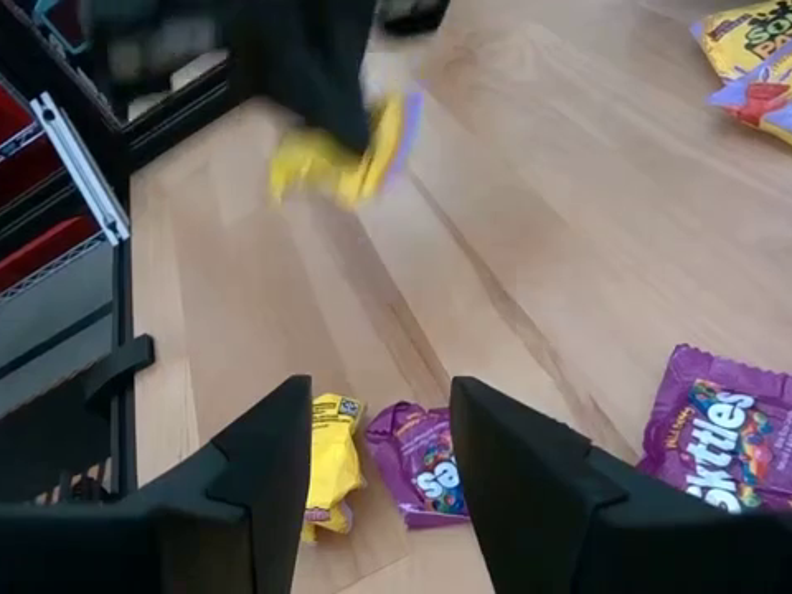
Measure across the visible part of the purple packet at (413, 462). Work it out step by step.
True span ~ 5.3 cm
Edge pixels: (402, 401), (425, 527)
Span in pixels = sqrt((425 - 402)**2 + (527 - 401)**2) = 128 px
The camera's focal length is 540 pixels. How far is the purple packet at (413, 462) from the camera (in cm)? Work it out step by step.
Distance = focal length * true span / span in pixels = 540 * 5.3 / 128 = 22.4 cm
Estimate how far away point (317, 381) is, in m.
0.293
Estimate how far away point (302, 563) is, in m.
0.236
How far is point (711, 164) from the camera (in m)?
0.263
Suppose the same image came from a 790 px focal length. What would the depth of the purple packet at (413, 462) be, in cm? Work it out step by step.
Distance = focal length * true span / span in pixels = 790 * 5.3 / 128 = 32.7 cm
